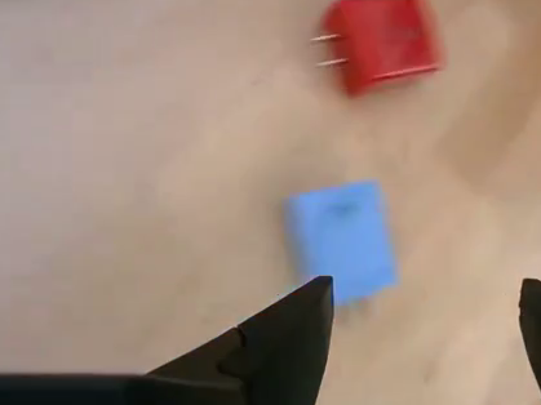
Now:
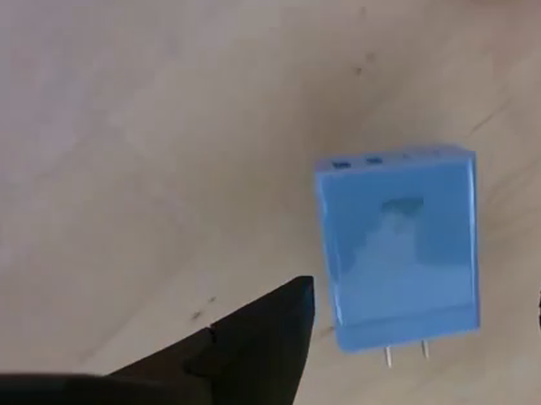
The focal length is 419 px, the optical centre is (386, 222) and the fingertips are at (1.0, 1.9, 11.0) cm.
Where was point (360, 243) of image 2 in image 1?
[326, 235]
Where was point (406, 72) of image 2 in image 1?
[323, 150]
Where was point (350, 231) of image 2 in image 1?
[319, 230]
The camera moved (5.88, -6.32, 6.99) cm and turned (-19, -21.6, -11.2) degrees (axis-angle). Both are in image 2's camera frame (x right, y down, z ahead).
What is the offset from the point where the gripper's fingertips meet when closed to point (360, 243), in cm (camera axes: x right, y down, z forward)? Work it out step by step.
In image 1: (326, 235)
Lens distortion: small
Without the rotation = (326, 235) rotated by (19, 21.6, 11.2) degrees = (501, 94)
Disparity in y = 94 - 243 = -149 px
Pixels from centre = 94 - 222 = -128 px
Depth = (focal length * move down - pixels from centre * move ahead) / disparity = (419 * (-6.32) - (-128) * 6.99) / (-149) = (-2648.08 - (-894.72)) / (-149) = -1753.36 / (-149) = 11.8 cm
Right of the camera = (x - centre x) * depth / focal length = (360 - 386) * 11.8 / 419 = -0.7 cm
Down from the camera = (y - centre y) * depth / focal length = (243 - 222) * 11.8 / 419 = 0.6 cm
From the fingertips = (right, down, depth) - fingertips = (-0.7, 0.6, 11.8) - (1.0, 1.9, 11.0) = (-1.7, -1.3, 0.8) cm
Would the fingertips close on that exact spot? maybe
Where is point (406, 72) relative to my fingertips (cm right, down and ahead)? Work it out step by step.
In image 1: (323, 150)
Lens distortion: small
Without the rotation = (323, 150) rotated by (19, 21.6, 11.2) degrees = (519, -9)
Disparity in x = 519 - 406 = 113 px
Pixels from centre = 519 - 386 = 133 px
Depth = (focal length * move right - pixels from centre * move ahead) / disparity = (419 * 5.88 - 133 * 6.99) / 113 = (2463.72 - 929.67) / 113 = 1534.05 / 113 = 13.6 cm
Right of the camera = (x - centre x) * depth / focal length = (406 - 386) * 13.6 / 419 = 0.6 cm
Down from the camera = (y - centre y) * depth / focal length = (72 - 222) * 13.6 / 419 = -4.9 cm
From the fingertips = (right, down, depth) - fingertips = (0.6, -4.9, 13.6) - (1.0, 1.9, 11.0) = (-0.4, -6.8, 2.6) cm
Would the fingertips close on that exact spot? no
